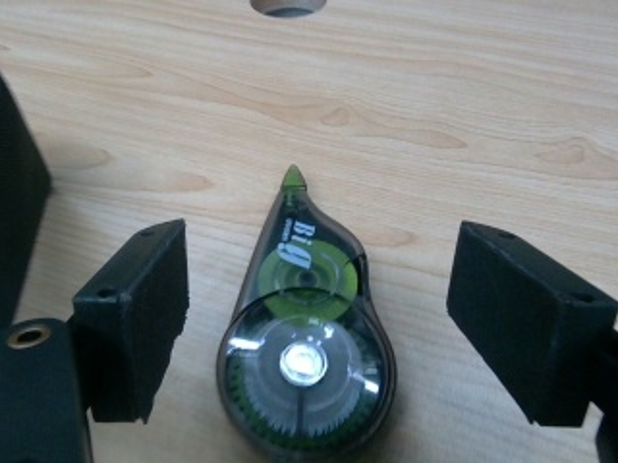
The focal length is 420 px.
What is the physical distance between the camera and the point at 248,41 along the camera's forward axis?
0.785 ft

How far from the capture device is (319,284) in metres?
0.13

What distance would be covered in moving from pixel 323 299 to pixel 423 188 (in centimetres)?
7.4

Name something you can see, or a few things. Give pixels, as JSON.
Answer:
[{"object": "clear correction tape dispenser", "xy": [306, 340]}]

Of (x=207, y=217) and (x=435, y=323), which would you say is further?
(x=207, y=217)

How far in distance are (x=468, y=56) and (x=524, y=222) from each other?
4.43 inches

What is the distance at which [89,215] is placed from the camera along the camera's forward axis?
161mm

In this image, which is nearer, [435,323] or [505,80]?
[435,323]

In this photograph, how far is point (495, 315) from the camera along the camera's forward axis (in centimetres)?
8.7

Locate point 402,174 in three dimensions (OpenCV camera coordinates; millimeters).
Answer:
(38, -24, 177)

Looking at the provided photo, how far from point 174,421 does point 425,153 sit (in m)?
0.14

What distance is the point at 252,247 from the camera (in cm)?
15.4

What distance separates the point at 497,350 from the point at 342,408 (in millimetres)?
42

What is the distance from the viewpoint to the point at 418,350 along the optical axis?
13.2cm

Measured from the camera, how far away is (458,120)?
198mm

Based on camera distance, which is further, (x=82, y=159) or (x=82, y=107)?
(x=82, y=107)

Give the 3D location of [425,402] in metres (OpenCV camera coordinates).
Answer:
(0.033, 0.049, 0.123)

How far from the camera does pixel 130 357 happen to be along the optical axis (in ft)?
0.22
